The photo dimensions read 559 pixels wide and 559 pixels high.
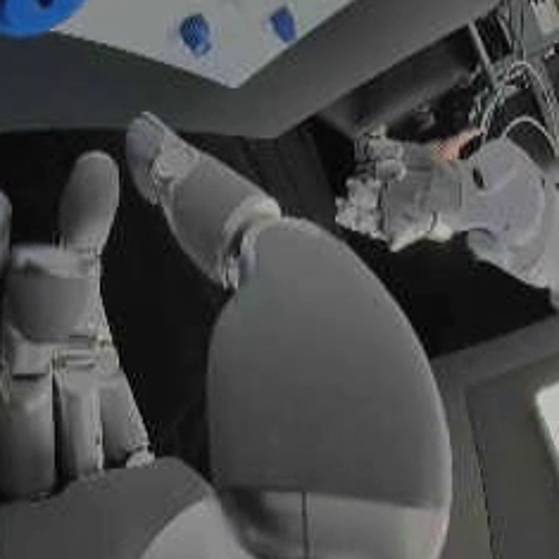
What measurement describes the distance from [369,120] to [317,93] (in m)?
0.993

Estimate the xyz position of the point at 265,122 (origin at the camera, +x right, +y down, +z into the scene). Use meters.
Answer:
(-0.018, -0.253, 0.634)

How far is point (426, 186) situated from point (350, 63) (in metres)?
0.304

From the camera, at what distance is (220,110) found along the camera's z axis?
43.7 cm

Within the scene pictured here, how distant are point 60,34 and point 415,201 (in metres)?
0.332

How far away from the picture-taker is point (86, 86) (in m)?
0.205

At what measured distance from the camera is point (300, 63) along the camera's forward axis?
427mm

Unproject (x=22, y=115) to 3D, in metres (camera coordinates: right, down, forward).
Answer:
(-0.190, -0.108, 0.179)

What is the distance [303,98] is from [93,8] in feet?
1.712

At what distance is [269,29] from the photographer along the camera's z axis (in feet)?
0.939

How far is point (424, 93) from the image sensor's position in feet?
4.632

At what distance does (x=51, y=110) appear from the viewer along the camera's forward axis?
20.0cm

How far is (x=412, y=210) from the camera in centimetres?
32.7

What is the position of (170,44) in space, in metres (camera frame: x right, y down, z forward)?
(-0.076, -0.152, 0.219)

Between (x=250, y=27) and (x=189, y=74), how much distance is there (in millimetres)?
75

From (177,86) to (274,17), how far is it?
0.116 metres

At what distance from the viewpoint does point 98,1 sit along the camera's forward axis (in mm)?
136

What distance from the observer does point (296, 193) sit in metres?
1.938
